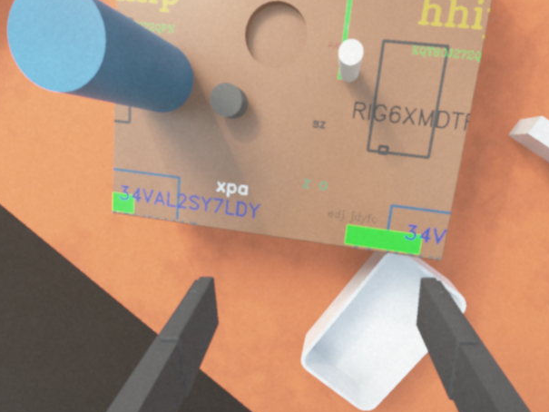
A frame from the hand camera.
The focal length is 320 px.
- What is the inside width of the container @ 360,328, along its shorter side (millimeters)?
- 45 millimeters
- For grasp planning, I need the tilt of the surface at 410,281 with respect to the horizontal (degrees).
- 0 deg
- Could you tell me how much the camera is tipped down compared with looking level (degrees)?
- 74 deg
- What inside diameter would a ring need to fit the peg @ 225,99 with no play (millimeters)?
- 13 millimeters
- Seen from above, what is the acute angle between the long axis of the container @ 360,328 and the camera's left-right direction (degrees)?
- 55 deg
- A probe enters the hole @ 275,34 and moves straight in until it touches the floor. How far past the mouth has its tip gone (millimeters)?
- 4 millimeters
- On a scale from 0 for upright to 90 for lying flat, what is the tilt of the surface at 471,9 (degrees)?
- 90 deg
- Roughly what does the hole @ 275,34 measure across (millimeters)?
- 25 millimeters
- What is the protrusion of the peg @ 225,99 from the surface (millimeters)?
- 8 millimeters
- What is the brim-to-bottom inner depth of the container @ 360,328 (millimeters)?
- 18 millimeters
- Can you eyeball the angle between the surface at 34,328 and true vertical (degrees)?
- 0 deg
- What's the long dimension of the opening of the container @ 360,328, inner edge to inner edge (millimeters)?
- 81 millimeters
